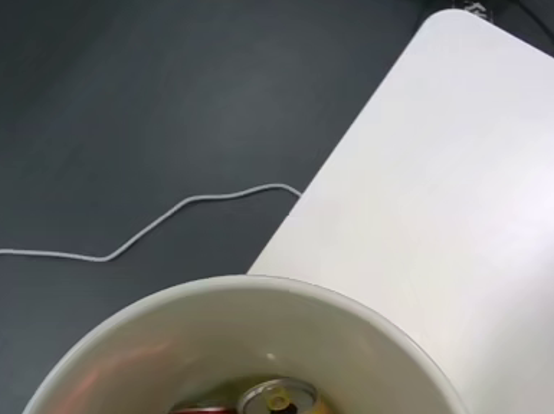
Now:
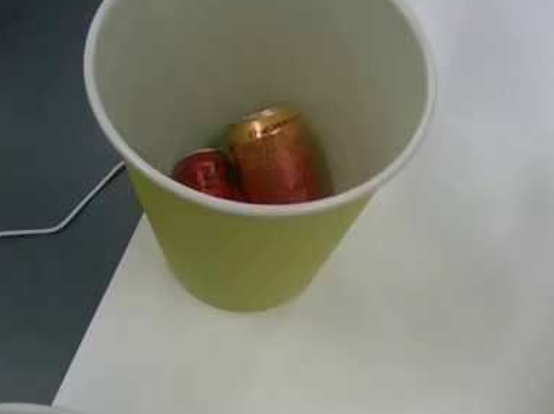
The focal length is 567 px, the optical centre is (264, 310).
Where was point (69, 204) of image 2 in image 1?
[125, 232]
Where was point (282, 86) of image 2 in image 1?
[315, 377]
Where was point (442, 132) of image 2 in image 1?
[522, 394]
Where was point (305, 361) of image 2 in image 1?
out of view
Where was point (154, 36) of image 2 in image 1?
[139, 356]
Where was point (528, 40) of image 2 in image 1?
out of view
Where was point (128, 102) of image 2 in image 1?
out of view
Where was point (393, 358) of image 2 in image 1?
out of view
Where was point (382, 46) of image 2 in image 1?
out of view
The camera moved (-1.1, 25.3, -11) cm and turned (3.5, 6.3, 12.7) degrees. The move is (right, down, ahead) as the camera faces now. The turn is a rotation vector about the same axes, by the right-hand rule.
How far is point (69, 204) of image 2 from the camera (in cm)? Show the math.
Match in image 1: (125, 232)
Lens distortion: small
Without the rotation = (125, 232) rotated by (-3.5, -6.3, -12.7) degrees = (48, 305)
Parallax in y = 305 - 204 = 101 px
Pixels from centre = 305 - 310 = -5 px
Depth = (focal length * move down - pixels from centre * move ahead) / parallax = (567 * 25.3 - (-5) * (-11)) / 101 = (14345.1 - 55) / 101 = 14290.1 / 101 = 141.5 cm
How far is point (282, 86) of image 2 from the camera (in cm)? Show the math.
Match in image 1: (315, 377)
Lens distortion: small
Without the rotation = (315, 377) rotated by (-3.5, -6.3, -12.7) degrees = (271, 406)
Parallax in y = 406 - 86 = 320 px
Pixels from centre = 406 - 310 = 96 px
Depth = (focal length * move down - pixels from centre * move ahead) / parallax = (567 * 25.3 - 96 * (-11)) / 320 = (14345.1 - (-1056)) / 320 = 15401.1 / 320 = 48.1 cm
